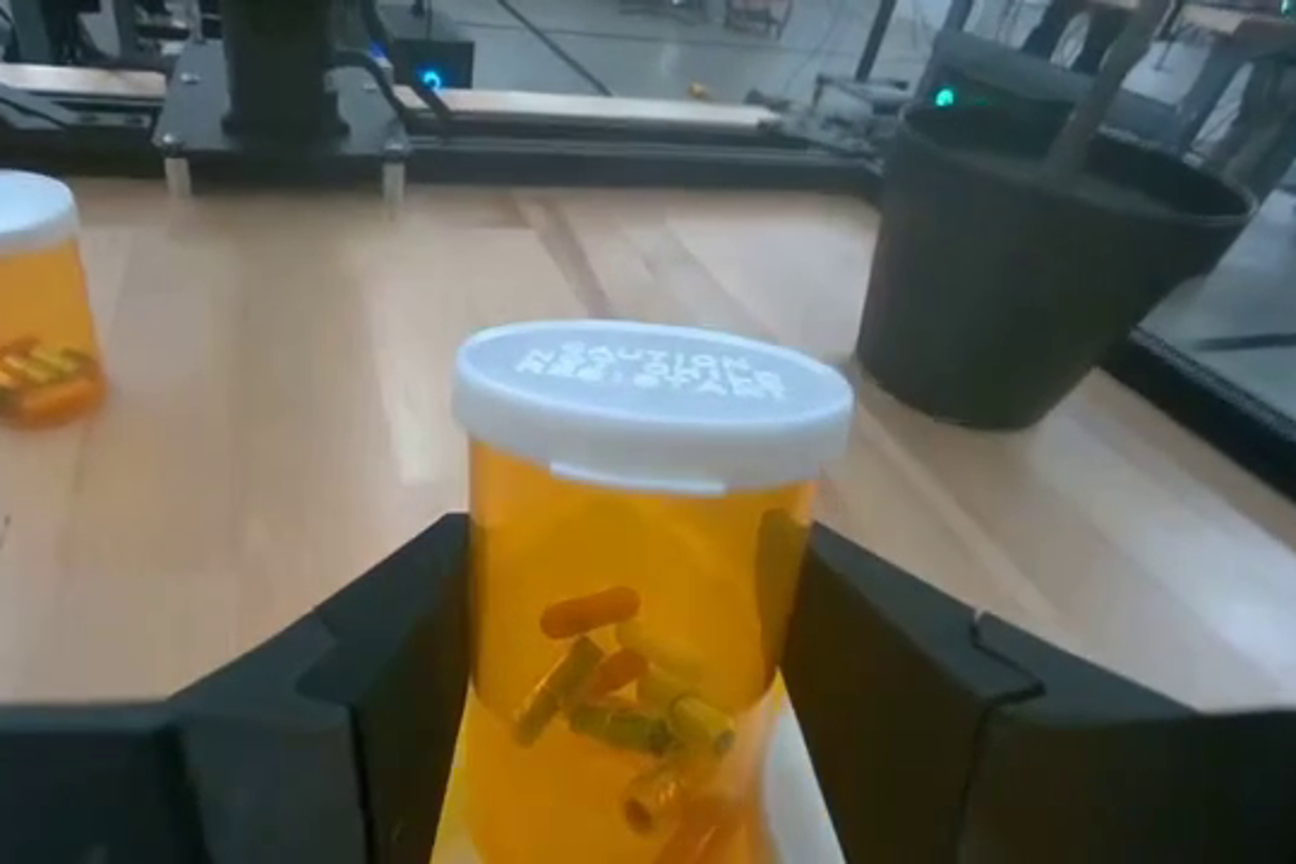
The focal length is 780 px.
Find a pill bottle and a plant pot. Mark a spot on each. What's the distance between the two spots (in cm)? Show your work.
Pill bottle: pixel (654, 430), depth: about 7.7 cm
Plant pot: pixel (1026, 265), depth: about 26.2 cm
Difference across the image: about 16.2 cm
Depth difference = 26.2 - 7.7 = 18.5 cm
Distance = sqrt(difference across the image^2 + depth difference^2) = sqrt(16.2^2 + 18.5^2) = 24.6 cm
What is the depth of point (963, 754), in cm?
6.3
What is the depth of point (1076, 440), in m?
0.32
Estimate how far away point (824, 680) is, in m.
0.09
